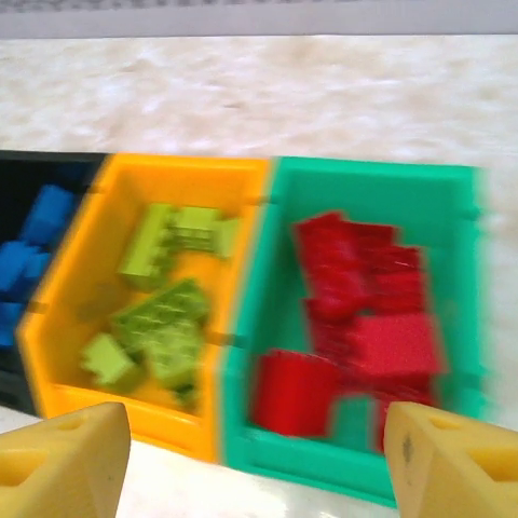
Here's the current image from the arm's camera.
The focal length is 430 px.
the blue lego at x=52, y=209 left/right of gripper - left
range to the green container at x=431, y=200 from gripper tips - 20 cm
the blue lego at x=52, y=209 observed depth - 33 cm
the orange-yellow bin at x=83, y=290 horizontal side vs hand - left
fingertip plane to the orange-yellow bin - 17 cm
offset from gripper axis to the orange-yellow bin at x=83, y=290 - 11 cm to the left, then 6 cm down
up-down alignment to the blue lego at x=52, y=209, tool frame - 3 cm down
